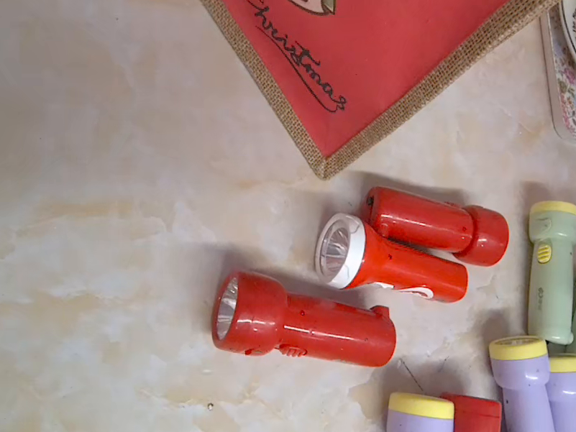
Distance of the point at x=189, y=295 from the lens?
0.311 meters
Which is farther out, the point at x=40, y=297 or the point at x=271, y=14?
The point at x=271, y=14
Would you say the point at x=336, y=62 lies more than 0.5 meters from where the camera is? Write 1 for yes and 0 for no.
0
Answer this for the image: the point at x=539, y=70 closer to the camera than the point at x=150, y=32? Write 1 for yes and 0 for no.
0
